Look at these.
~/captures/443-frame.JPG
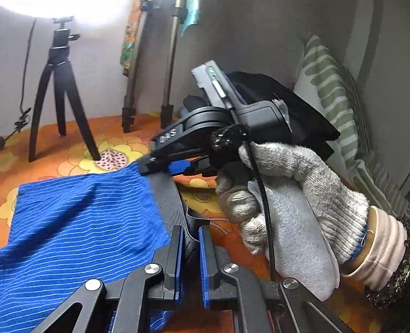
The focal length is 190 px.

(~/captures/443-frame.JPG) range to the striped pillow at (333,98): 470 millimeters.
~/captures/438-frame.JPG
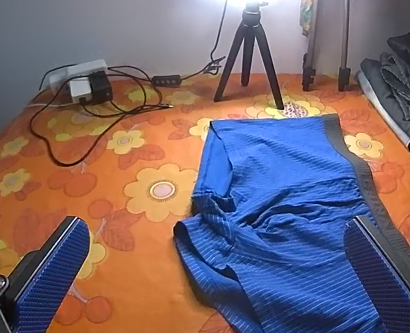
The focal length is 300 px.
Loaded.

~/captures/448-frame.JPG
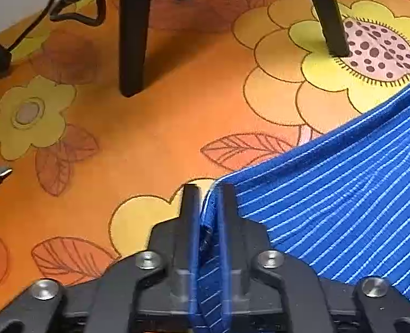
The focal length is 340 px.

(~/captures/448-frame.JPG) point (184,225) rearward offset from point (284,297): 29 millimeters.
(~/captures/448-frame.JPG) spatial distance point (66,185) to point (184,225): 78 millimeters.
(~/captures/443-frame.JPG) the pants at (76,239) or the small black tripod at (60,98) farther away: The small black tripod.
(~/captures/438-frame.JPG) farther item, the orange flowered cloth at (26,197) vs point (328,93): Point (328,93).
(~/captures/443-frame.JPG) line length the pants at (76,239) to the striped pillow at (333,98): 669 millimeters.
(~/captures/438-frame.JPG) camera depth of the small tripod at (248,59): 530 millimeters.
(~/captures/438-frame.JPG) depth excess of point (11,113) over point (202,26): 151 millimeters.
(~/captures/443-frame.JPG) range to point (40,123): 282 millimeters.
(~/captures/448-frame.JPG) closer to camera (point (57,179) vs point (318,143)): Point (318,143).
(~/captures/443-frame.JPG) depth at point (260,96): 284 millimeters.
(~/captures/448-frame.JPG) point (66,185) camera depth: 152 millimeters.
